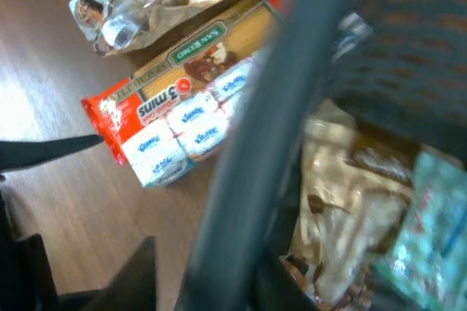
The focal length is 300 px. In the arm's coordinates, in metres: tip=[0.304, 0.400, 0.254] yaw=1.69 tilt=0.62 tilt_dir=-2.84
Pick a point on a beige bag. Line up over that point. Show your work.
Beige bag: at (348, 208)
Going straight down, the gripper lands at: (204, 253)
Gap right in the image: about 0.109 m
Gap up in the image: about 0.007 m
Image right, in the arm's axes = (cos(yaw), sin(yaw)) = (cos(1.69), sin(1.69)) = (-0.119, 0.993)
Image up, in the arm's axes = (-sin(yaw), cos(yaw)) = (-0.993, -0.119)
Move = gap right * image right + gap up * image up = 0.109 * (-0.119, 0.993) + 0.007 * (-0.993, -0.119) = (-0.020, 0.107) m
New position = tip + move = (0.304, 0.400) + (-0.020, 0.107) = (0.284, 0.507) m
Length of the move = sqrt((-0.020)^2 + 0.107^2) = 0.109 m
Lined up already (within 0.02 m)? 0.109 >= 0.02, so no
